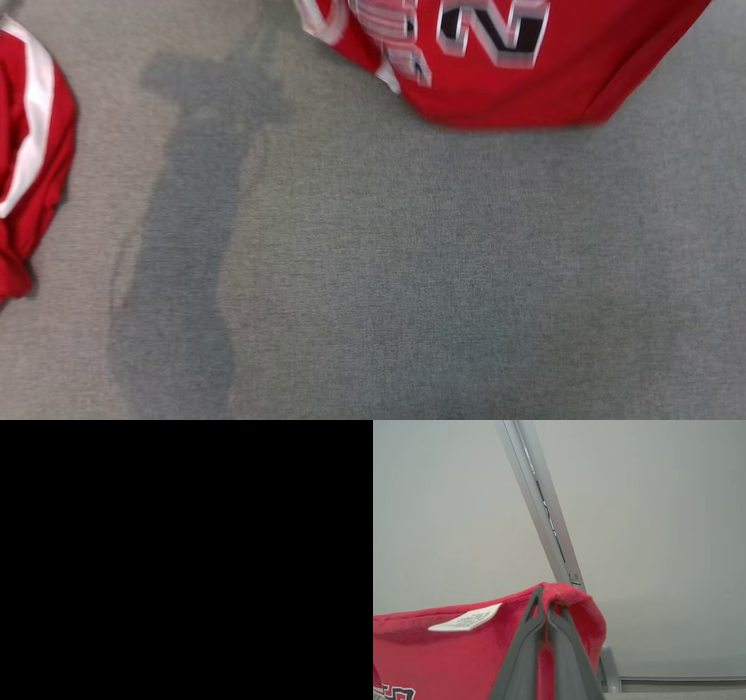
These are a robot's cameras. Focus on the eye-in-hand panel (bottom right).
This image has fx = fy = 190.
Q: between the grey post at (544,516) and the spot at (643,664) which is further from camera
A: spot at (643,664)
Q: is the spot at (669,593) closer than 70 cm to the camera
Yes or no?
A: Yes
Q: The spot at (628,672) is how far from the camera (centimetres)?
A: 62.6
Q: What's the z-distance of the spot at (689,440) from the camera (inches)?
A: 14.1
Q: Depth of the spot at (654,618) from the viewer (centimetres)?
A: 51.9
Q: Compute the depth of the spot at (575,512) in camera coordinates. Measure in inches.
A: 17.8
